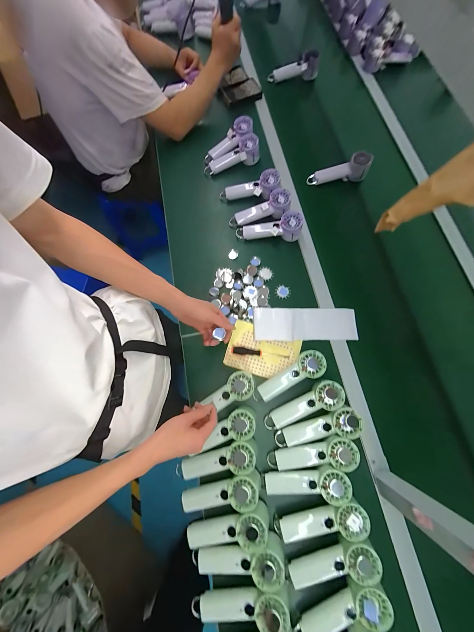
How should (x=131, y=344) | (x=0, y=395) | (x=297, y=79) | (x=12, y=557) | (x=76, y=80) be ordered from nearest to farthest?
(x=0, y=395)
(x=12, y=557)
(x=131, y=344)
(x=76, y=80)
(x=297, y=79)

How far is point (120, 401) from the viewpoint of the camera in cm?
37.0

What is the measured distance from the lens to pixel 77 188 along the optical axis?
1066 mm

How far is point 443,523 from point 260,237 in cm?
70.7

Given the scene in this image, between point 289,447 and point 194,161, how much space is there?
0.933m

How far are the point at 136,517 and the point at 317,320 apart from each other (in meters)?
1.338

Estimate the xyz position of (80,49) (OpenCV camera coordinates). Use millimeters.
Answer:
(-409, -698, 587)

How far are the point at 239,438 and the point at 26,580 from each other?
121.1cm

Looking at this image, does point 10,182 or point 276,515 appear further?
point 276,515

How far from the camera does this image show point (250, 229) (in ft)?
2.255

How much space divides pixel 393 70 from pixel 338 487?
1504 mm

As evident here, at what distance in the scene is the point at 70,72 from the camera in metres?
0.648

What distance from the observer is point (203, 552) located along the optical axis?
0.477 metres

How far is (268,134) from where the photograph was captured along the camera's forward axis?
79.2 centimetres

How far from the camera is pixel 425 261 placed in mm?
812

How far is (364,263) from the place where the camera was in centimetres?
97.1

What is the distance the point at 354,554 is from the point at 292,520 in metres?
0.124

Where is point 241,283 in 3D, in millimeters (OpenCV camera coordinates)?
(14, -95, 653)

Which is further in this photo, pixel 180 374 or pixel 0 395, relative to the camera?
pixel 180 374

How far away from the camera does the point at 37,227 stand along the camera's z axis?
1.096 ft

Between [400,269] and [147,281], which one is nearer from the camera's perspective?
[147,281]

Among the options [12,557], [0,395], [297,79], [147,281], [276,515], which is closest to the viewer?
[0,395]

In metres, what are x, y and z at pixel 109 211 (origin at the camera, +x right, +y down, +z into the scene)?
(-0.638, -0.522, 1.125)
